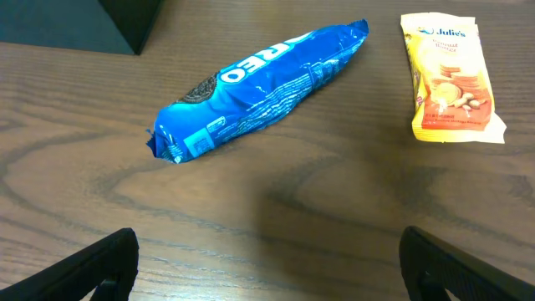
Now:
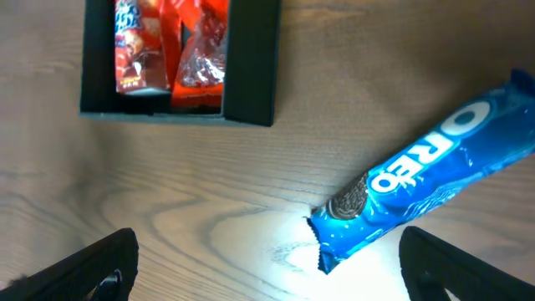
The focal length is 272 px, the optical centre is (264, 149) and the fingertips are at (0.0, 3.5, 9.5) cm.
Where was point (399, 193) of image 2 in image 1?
[244, 83]
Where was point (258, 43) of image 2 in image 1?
out of view
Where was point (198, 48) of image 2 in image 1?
out of view
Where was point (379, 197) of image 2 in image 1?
[226, 86]
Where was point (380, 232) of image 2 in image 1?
[223, 121]
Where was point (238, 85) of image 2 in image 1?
out of view
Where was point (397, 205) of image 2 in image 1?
[241, 99]
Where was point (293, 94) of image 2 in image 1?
[168, 33]
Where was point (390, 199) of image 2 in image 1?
[236, 88]
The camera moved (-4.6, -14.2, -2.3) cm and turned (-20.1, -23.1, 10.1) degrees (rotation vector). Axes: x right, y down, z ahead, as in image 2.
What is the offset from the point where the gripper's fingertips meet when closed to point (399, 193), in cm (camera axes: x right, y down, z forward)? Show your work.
Match in image 1: (244, 83)
Lens distortion: small
With the camera's turn undone = (244, 83) rotated by (20.1, 23.1, -10.1) degrees = (340, -45)
Disparity in y = -45 - 193 = -238 px
Pixels from centre = -45 - 149 = -194 px
Depth = (focal length × move down - pixels from centre × move ahead) / disparity = (272 × (-14.2) - (-194) × (-2.3)) / (-238) = (-3862.4 - 446.2) / (-238) = -4308.6 / (-238) = 18.1 cm
Right of the camera = (x - centre x) × depth / focal length = (399 - 264) × 18.1 / 272 = 9.0 cm
Down from the camera = (y - centre y) × depth / focal length = (193 - 149) × 18.1 / 272 = 2.9 cm
From the fingertips = (right, down, depth) - fingertips = (9.0, 2.9, 18.1) - (0.0, 3.5, 9.5) = (9.0, -0.6, 8.6) cm
Between the fingers? no
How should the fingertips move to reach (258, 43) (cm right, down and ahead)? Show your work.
Match in image 1: out of view, so can't triangulate
Depth ≈ 23.9 cm
Right of the camera = (x - centre x) × depth / focal length = (258 - 264) × 23.9 / 272 = -0.5 cm
Down from the camera = (y - centre y) × depth / focal length = (43 - 149) × 23.9 / 272 = -9.3 cm
From the fingertips = (right, down, depth) - fingertips = (-0.5, -9.3, 23.9) - (0.0, 3.5, 9.5) = (-0.5, -12.8, 14.4) cm
Between the fingers? no
